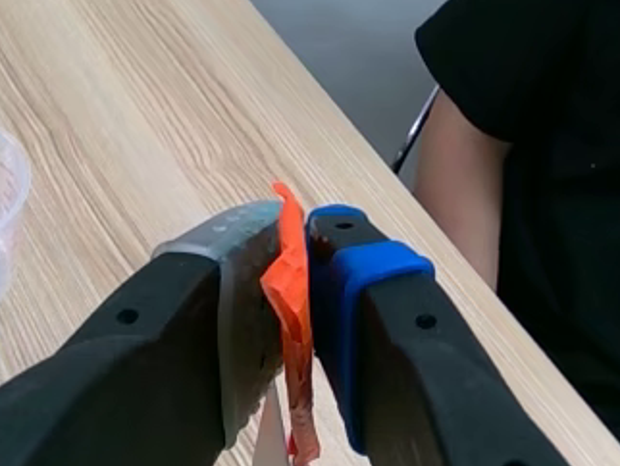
Need to know if the surface at (41,143) is further from the camera than the surface at (4,201).
Answer: yes
Camera distance of the surface at (79,85), in inches? Just the number.
Answer: 22.0
Which is further into the scene, the surface at (399,27) or the surface at (2,220)?
Answer: surface at (399,27)
How far off is the surface at (156,24) from whoever took this picture, in inches? Just the number.
Answer: 24.5
Is the surface at (592,318) out past 20 inches from the camera?
Answer: yes
How distant is the surface at (156,24) from the surface at (399,27), in inches? Just the number.
Answer: 16.1
